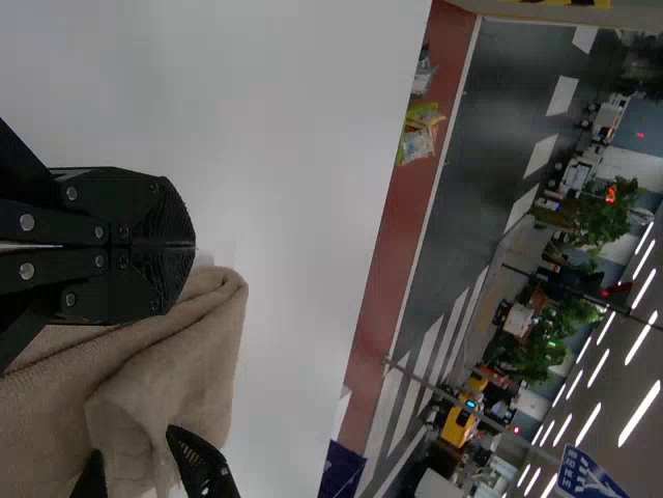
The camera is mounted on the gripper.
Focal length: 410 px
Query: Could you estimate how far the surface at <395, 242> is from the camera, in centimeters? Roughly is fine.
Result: Looks like 289 centimeters.
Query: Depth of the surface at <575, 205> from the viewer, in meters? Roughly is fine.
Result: About 8.23 meters.
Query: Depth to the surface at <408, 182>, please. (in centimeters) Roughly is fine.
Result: It's 268 centimeters away.
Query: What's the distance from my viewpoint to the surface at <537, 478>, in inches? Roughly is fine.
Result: The camera is 320 inches from the surface at <537, 478>.
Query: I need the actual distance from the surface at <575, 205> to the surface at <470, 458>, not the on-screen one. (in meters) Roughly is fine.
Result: roughly 5.92 meters
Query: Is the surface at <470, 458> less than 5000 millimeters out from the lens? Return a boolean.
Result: False
